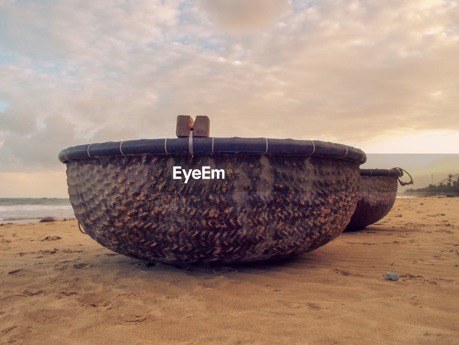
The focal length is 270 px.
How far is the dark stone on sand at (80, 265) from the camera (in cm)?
214.5
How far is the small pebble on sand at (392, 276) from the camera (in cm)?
174.7
